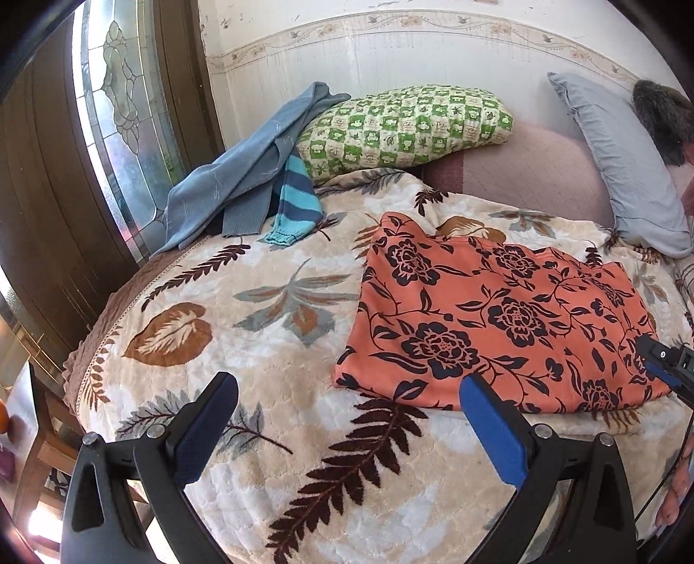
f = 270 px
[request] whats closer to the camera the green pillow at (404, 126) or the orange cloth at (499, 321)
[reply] Going with the orange cloth.
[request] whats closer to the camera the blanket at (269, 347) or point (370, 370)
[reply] Going with point (370, 370).
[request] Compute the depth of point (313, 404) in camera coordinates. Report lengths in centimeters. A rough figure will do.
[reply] Somewhere near 23 centimeters.
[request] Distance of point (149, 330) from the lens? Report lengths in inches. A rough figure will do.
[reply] Around 12 inches.
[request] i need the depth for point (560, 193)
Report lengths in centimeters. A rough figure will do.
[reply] 47 centimeters.
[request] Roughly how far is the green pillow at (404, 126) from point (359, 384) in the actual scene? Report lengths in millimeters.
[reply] Somewhere around 531 millimeters.
